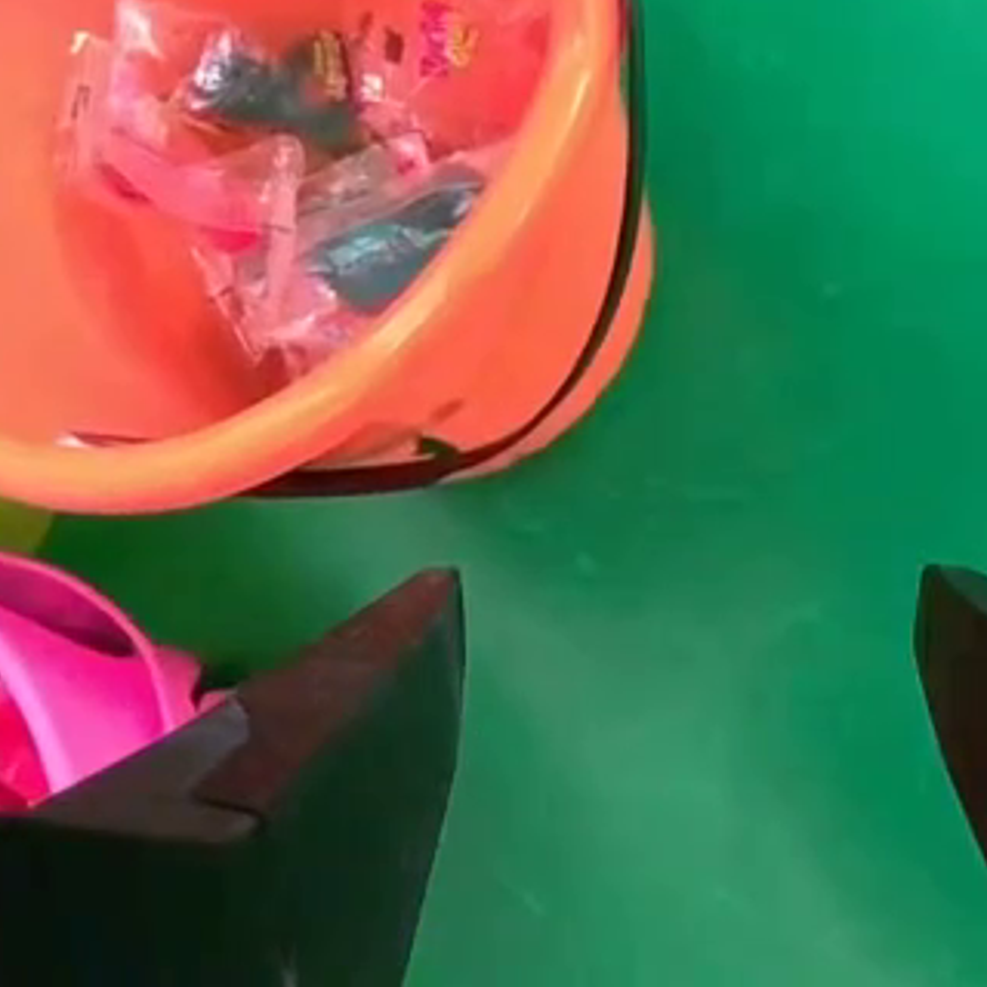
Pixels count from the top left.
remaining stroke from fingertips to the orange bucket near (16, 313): 12 cm
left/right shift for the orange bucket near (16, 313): 14 cm left
